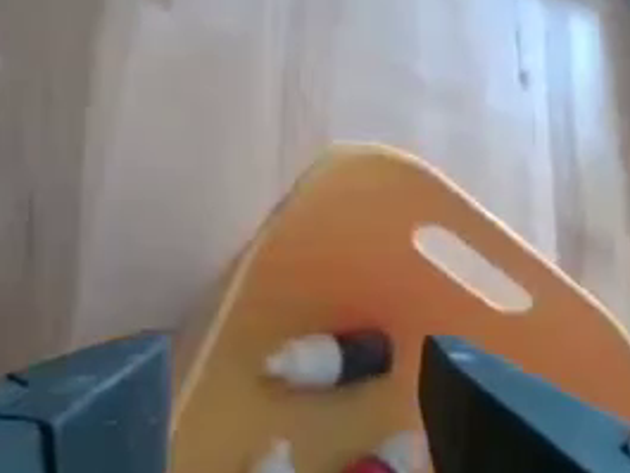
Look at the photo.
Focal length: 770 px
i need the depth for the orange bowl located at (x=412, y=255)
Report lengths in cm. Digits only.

24.6

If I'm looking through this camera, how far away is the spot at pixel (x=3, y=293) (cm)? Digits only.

22.0

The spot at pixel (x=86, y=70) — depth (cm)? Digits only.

26.1

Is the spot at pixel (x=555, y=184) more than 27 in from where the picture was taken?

No.

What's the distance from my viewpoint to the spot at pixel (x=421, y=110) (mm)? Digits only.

356

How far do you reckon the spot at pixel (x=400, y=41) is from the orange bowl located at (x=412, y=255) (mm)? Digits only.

152

